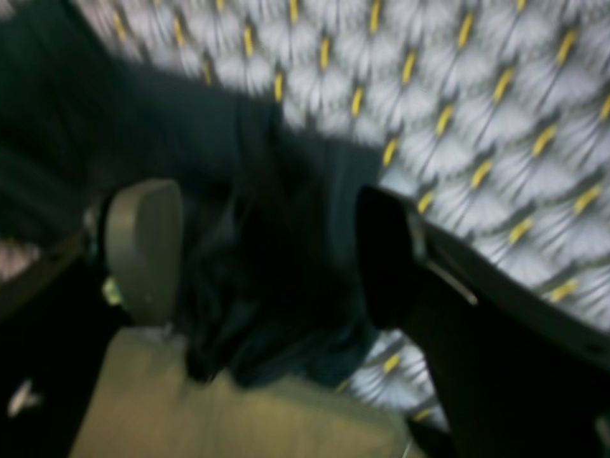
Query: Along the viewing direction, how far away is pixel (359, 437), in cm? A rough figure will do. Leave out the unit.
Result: 85
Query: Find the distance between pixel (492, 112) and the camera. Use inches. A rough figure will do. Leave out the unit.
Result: 6
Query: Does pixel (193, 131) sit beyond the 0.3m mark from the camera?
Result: no
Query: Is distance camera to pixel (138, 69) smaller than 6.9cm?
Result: no
